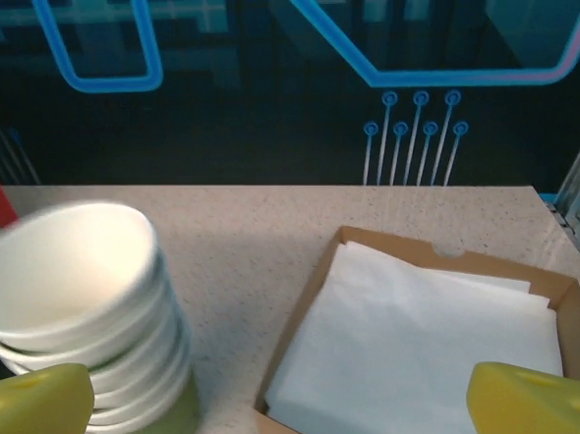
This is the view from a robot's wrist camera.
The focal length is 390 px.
[request] Please report the distance between the fingertips and the top cup at (x=67, y=269).
1: 16.8 centimeters
2: 9.7 centimeters
[reply] 1: 16.8 centimeters
